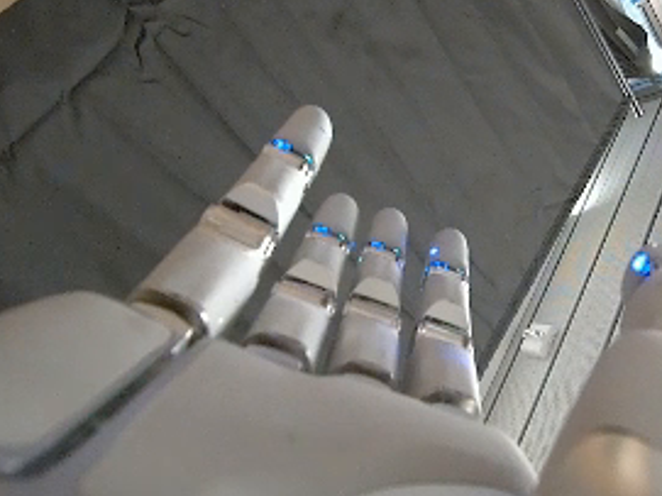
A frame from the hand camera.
the depth at the spot at pixel <133, 169>?
Answer: 739 millimetres
Let me know the depth of the spot at pixel <516, 162>.
Answer: 1069 millimetres
Could you tell me how far apart the spot at pixel <553, 184> and the spot at pixel <633, 160> really are?
Answer: 1484 millimetres
how far is it the spot at pixel <572, 335> to the spot at pixel <453, 169>
Answer: 1222 millimetres
Work out which of the spot at pixel <633, 160> and the spot at pixel <453, 169> is closer to the camera.
Answer: the spot at pixel <453, 169>
Would you say the spot at pixel <592, 321> or the spot at pixel <553, 184> is farther from the camera?
Answer: the spot at pixel <592, 321>
